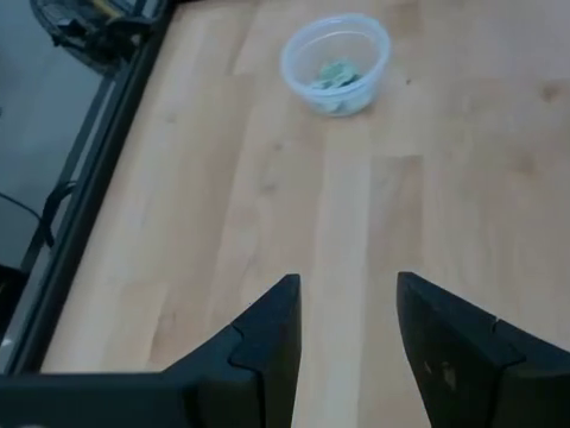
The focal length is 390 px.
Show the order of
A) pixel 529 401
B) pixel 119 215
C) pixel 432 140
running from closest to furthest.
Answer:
1. pixel 529 401
2. pixel 432 140
3. pixel 119 215

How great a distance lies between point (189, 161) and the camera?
437mm

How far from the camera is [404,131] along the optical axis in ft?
1.218

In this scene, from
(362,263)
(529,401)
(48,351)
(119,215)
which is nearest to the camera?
(529,401)

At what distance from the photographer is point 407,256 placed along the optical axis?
316 mm

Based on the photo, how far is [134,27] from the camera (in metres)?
0.539

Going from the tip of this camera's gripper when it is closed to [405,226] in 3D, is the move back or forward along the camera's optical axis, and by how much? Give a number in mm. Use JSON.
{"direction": "forward", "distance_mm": 220}

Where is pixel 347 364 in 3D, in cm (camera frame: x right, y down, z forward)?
(4.9, 11.7, 29.5)

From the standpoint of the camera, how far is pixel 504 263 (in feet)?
0.953

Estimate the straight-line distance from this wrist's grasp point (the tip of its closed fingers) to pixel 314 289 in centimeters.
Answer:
22.5

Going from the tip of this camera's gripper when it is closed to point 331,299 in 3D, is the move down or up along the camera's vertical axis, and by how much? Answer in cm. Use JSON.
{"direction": "down", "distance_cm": 5.1}

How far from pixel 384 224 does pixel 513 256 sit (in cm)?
10.6

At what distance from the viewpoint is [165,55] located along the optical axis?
1.757 feet

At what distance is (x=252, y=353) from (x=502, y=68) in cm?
41.3

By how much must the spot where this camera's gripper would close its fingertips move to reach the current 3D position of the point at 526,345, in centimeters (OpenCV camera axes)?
(2.3, 0.2, -4.7)

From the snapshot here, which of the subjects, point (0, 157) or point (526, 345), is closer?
point (526, 345)

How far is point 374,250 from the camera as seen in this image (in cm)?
32.8

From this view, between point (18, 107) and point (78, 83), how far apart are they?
381 millimetres

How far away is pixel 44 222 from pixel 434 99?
4.511 feet

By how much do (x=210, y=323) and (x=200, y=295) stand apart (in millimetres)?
30

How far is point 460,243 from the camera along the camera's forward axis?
0.308m

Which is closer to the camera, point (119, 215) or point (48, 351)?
point (48, 351)

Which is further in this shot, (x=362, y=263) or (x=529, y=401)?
(x=362, y=263)

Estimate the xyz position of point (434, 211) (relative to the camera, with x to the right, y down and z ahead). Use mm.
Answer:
(130, -3, 327)

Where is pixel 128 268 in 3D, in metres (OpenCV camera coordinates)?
(-0.157, 0.055, 0.398)

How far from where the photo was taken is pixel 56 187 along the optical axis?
1.799 metres

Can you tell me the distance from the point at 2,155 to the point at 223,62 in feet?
6.695
